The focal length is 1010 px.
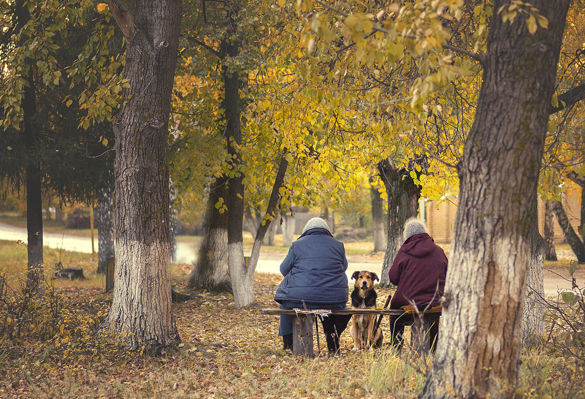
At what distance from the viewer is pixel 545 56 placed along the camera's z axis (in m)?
6.63

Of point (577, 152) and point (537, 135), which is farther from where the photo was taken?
point (577, 152)

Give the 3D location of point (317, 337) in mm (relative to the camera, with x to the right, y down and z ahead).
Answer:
(272, 1482, 10805)

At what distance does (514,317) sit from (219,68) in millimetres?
14565

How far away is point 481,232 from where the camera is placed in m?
6.71

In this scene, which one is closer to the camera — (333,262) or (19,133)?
(333,262)

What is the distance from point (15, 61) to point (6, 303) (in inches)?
127

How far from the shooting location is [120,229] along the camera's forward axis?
11.8m

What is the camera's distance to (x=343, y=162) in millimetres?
17297

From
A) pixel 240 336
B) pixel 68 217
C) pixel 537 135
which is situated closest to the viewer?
pixel 537 135

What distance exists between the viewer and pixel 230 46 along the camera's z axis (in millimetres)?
19812

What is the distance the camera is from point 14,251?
40.1 meters

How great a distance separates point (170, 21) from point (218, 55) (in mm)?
7757

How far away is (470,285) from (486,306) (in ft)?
0.61

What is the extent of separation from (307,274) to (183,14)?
944 cm

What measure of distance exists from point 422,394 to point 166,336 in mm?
5190

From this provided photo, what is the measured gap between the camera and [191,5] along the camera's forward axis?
1867 centimetres

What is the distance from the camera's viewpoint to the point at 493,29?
271 inches

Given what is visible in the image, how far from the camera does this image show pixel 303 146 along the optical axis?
50.1ft

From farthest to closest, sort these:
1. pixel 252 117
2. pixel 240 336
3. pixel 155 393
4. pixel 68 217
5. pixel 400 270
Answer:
pixel 68 217, pixel 252 117, pixel 240 336, pixel 400 270, pixel 155 393

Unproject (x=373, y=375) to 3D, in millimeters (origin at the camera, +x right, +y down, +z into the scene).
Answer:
(684, 1495, 8562)

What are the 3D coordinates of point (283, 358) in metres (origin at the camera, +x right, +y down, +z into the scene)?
(-0.10, 1.74, 11.07)

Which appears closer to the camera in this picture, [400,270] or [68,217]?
[400,270]
